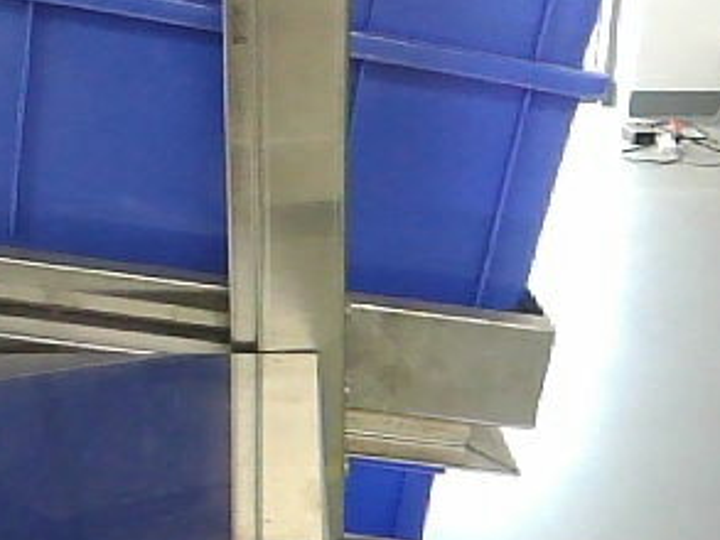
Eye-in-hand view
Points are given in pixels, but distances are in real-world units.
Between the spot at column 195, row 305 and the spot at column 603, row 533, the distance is 153 cm.
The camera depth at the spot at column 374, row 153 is 73 cm.
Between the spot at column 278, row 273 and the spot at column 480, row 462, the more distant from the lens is the spot at column 480, row 462.
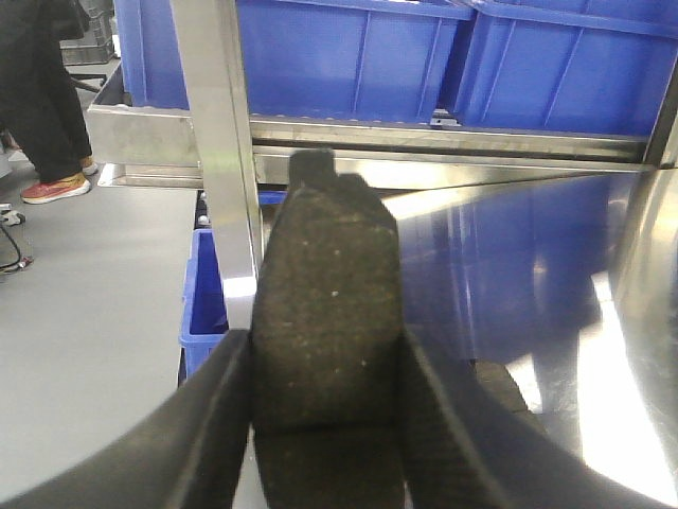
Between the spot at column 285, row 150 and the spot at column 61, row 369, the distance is 114 cm.
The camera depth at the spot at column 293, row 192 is 11 cm.
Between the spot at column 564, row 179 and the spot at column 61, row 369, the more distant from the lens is the spot at column 61, row 369.
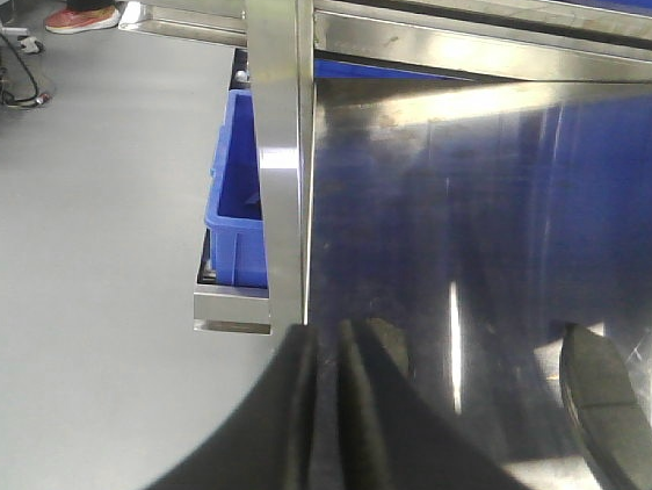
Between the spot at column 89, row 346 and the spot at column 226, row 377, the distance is 30 cm.
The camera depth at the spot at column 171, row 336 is 125 cm.
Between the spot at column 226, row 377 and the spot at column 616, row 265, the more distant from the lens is the spot at column 226, row 377.
